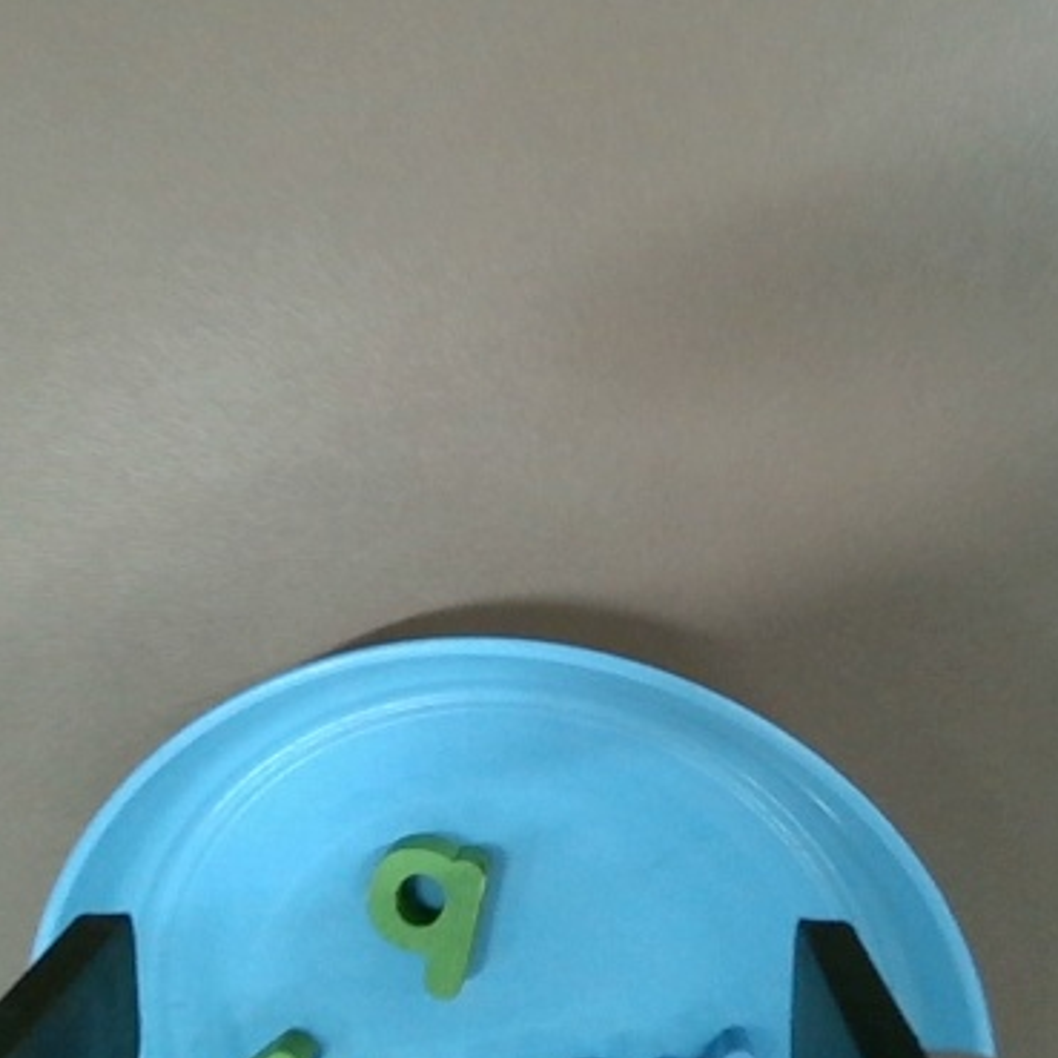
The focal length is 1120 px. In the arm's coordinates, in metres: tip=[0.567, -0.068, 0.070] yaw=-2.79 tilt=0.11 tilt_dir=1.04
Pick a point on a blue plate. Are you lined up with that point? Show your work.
Blue plate: at (660, 832)
Going straight down, the gripper lands at: (514, 800)
Error right in the picture ≈ 0.031 m
Error up in the picture ≈ -0.007 m
Picture right, in the arm's axes = (cos(yaw), sin(yaw)) = (cos(-2.79), sin(-2.79)) = (-0.939, -0.344)
Picture up, in the arm's axes = (-sin(yaw), cos(yaw)) = (0.344, -0.939)
Move = error right × picture right + error up × picture up = 0.031 × (-0.939, -0.344) + (-0.007) × (0.344, -0.939) = (-0.032, -0.004) m
Target = tip + move = (0.567, -0.068) + (-0.032, -0.004) = (0.535, -0.072) m
Distance to move = √((-0.032)² + (-0.004)²) = 0.032 m
Lined up (within 0.02 m)? 0.032 ≥ 0.02, so no
